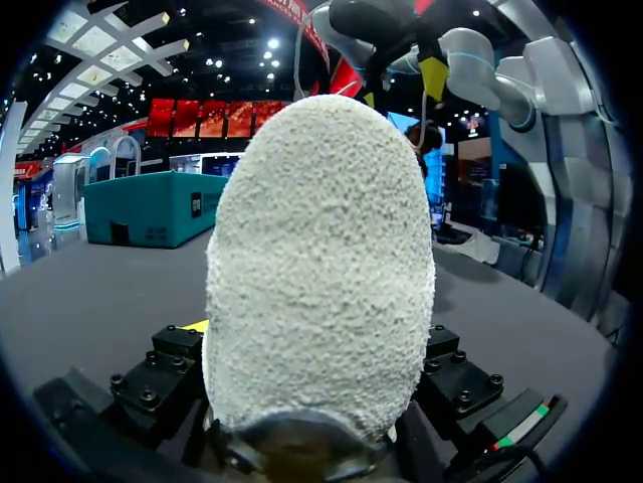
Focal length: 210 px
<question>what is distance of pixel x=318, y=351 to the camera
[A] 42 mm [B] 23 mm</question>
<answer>[A]</answer>
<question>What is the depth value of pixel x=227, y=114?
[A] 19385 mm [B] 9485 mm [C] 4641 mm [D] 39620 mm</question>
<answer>[C]</answer>
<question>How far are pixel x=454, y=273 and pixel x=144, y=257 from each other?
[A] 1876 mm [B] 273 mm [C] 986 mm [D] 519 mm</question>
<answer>[D]</answer>
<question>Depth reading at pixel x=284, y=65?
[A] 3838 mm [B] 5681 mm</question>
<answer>[A]</answer>
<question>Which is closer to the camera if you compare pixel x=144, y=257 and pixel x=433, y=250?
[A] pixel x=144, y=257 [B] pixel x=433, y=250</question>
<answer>[A]</answer>
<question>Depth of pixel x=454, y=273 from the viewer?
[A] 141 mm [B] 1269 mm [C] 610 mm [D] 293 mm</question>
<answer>[D]</answer>
